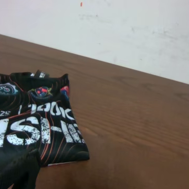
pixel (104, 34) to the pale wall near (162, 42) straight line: 0.195 m
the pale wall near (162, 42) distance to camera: 0.531 m
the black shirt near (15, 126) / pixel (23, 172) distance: 0.199 m
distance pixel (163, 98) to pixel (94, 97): 0.204 m
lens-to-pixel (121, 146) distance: 0.310 m
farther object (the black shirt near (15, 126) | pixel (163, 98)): Pixel (163, 98)
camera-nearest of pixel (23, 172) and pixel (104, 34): Pixel (23, 172)
